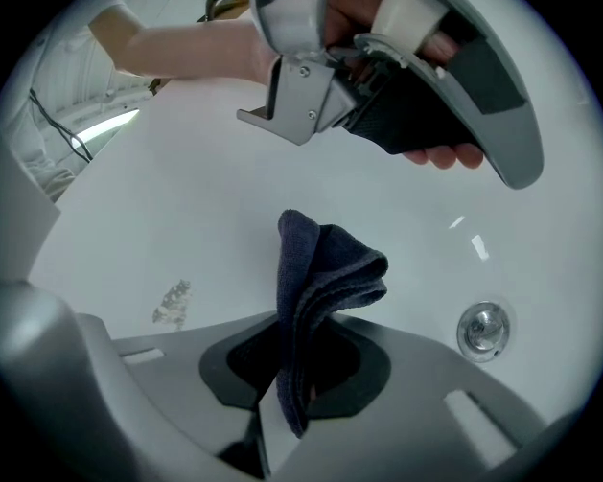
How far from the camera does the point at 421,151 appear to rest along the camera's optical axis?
0.236ft

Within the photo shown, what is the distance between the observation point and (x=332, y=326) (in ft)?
0.25

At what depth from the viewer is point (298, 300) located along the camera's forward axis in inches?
3.33

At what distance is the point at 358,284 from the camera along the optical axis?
0.09 metres

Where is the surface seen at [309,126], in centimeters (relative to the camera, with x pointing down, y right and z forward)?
(-6.2, 0.4, 6.6)

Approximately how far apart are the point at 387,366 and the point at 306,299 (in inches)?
2.14

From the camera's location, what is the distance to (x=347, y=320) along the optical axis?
0.08m

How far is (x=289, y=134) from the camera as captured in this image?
75 mm

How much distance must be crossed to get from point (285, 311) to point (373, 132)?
5.37 inches

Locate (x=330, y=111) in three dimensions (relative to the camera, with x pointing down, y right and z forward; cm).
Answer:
(-6.5, 1.4, 5.7)

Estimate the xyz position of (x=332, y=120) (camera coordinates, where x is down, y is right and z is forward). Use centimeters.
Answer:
(-6.3, 1.6, 6.2)

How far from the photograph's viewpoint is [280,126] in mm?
73

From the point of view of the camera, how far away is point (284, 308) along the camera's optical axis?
3.36 inches

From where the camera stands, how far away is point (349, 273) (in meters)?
0.09
